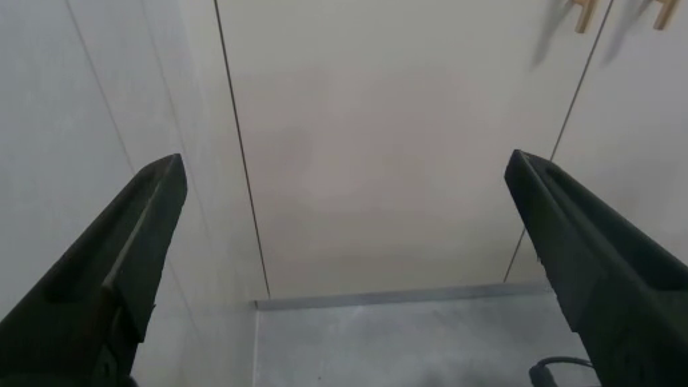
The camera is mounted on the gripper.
camera proximity the spot at x=290, y=375 vs the spot at x=111, y=12:
The spot at x=111, y=12
est. distance the spot at x=401, y=347 to the spot at x=111, y=12:
671 millimetres
estimated depth of the spot at x=548, y=343:
770 millimetres
direct distance the spot at x=616, y=3–the spot at x=290, y=375:
658 millimetres
depth at the spot at x=401, y=347:
753 millimetres
camera depth of the spot at x=418, y=342:
761 millimetres
